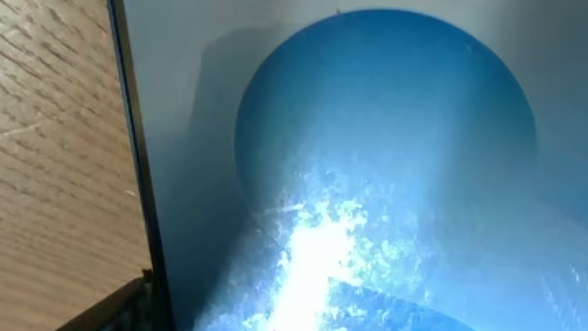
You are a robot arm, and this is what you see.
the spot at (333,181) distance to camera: 3 in
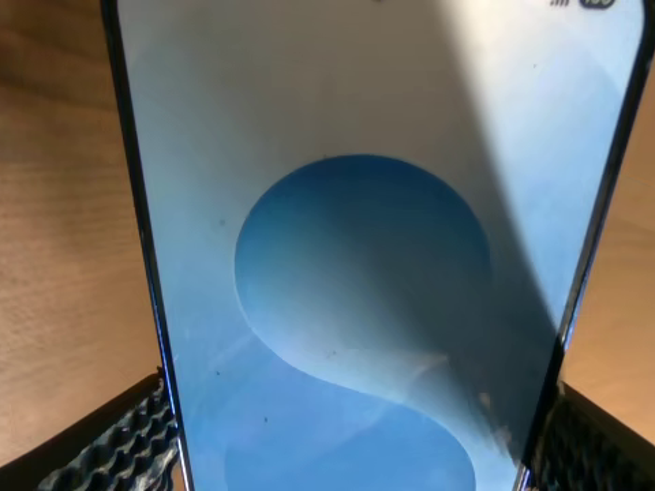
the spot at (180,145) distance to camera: 3 in
